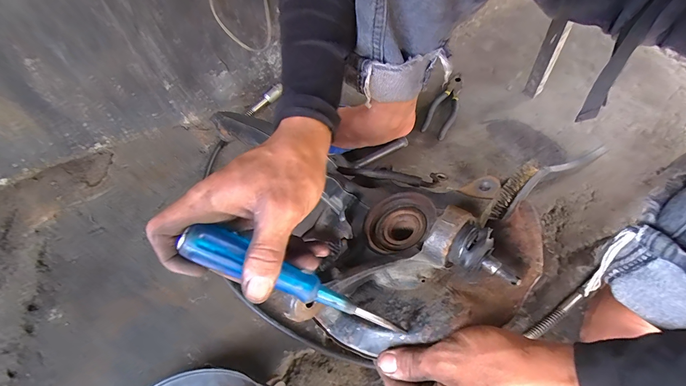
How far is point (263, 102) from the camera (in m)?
0.59
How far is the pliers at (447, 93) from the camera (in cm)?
60.9
